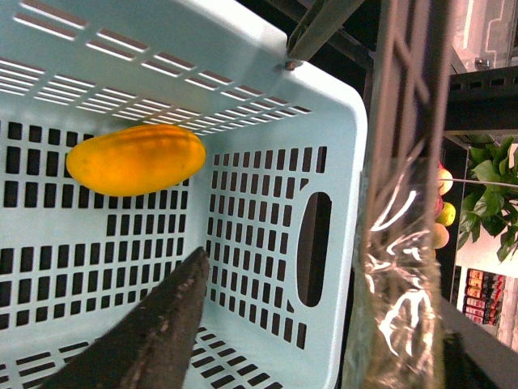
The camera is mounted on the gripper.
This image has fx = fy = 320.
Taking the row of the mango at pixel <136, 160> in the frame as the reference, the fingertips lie below it.
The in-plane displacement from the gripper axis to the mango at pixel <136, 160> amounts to 0.114 m left and 0.041 m down.
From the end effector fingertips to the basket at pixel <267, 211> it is 0.231 m.
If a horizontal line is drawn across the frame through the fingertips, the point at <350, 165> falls above it.
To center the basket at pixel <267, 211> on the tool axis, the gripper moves 0.001 m left and 0.111 m down.
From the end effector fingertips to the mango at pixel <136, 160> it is 0.212 m.
